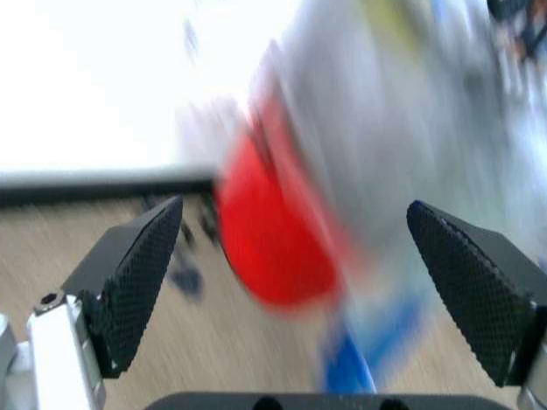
Seen from the camera, of pixel (157, 353) and pixel (111, 182) the further one is pixel (111, 182).
From where the picture was taken, pixel (235, 356) is about sixteen inches away.
Pixel (45, 267) is at a depth of fifteen inches.
The estimated depth of pixel (114, 103) from the camera is sixteen inches.
Pixel (7, 111) lies at roughly fourteen inches from the camera.
In camera coordinates, pixel (177, 351) has a depth of fifteen inches.
